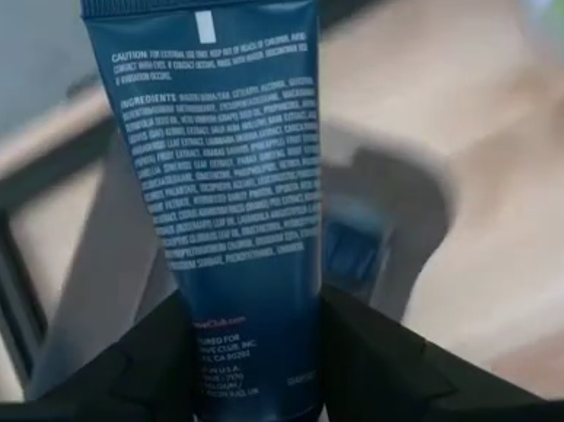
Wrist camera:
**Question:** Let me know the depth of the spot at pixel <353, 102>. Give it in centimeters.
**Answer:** About 28.5 cm.

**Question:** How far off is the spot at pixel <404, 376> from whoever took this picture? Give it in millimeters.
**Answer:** About 67 mm.

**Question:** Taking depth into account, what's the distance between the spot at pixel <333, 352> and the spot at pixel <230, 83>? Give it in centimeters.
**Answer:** About 5.3 cm.

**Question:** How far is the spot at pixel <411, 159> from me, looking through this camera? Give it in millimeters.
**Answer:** About 279 mm.

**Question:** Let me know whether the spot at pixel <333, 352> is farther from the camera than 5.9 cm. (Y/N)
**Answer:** Y.

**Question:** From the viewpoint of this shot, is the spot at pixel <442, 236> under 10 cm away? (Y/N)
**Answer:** N.

